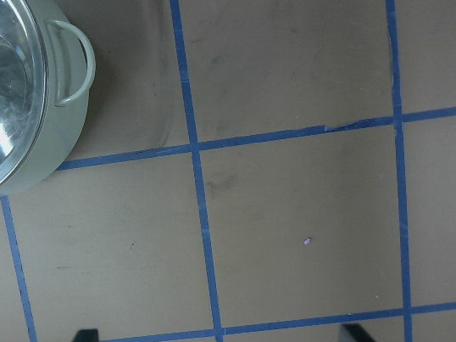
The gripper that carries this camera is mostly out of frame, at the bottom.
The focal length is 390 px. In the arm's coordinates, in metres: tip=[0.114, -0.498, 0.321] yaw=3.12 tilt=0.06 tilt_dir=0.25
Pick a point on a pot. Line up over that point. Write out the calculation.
Pot: pixel (4, 68)
Spot straight below the gripper: (212, 208)
Gap right in the picture ≈ -0.217 m
Gap up in the picture ≈ 0.159 m
Picture right, in the arm's axes = (cos(yaw), sin(yaw)) = (cos(3.12), sin(3.12)) = (-1.000, 0.022)
Picture up, in the arm's axes = (-sin(yaw), cos(yaw)) = (-0.022, -1.000)
Move = gap right × picture right + gap up × picture up = -0.217 × (-1.000, 0.022) + 0.159 × (-0.022, -1.000) = (0.214, -0.164) m
Target = tip + move = (0.114, -0.498) + (0.214, -0.164) = (0.328, -0.662) m
Distance to move = √(0.214² + (-0.164)²) = 0.270 m
Lined up before the move (within 0.02 m)? 0.270 ≥ 0.02, so no
